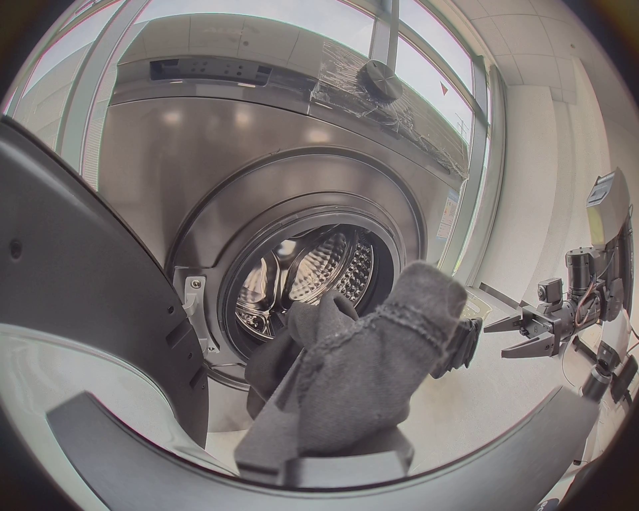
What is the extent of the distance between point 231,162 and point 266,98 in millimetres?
72

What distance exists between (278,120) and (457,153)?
1.137 ft

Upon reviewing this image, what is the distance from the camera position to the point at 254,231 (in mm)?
183

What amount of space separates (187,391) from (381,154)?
370 mm

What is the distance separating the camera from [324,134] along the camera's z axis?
164 mm

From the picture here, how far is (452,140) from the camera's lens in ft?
0.81

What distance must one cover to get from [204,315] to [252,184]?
0.17m

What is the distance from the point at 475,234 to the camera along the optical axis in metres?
1.55

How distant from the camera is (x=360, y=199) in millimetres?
224

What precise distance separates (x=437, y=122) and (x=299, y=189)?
28.1cm

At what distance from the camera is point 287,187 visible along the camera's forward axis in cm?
17.9

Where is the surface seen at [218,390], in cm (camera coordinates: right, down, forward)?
(-18.7, 24.9, 23.8)

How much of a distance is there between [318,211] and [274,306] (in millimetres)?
482

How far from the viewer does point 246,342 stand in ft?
0.85

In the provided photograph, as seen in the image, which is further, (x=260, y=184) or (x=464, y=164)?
(x=464, y=164)

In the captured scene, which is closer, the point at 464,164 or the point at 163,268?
the point at 163,268

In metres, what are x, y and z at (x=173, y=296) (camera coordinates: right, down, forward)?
(-0.129, 0.036, 0.121)

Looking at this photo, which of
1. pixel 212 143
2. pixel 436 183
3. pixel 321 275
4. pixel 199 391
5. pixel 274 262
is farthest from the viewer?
pixel 321 275

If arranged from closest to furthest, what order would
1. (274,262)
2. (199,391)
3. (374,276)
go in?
(199,391)
(374,276)
(274,262)

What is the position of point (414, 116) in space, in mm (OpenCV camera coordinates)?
(140, -205, 192)

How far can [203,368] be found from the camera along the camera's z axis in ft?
0.55

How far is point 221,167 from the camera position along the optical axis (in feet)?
0.46

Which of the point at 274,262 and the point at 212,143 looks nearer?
the point at 212,143
